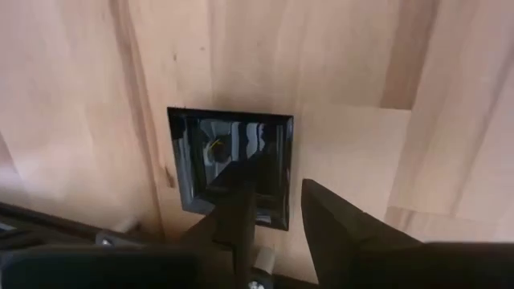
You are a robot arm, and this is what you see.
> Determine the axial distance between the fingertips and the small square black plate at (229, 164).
Estimated 1.8cm.
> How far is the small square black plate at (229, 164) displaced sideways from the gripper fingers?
For the small square black plate at (229, 164): 2.3cm to the left.
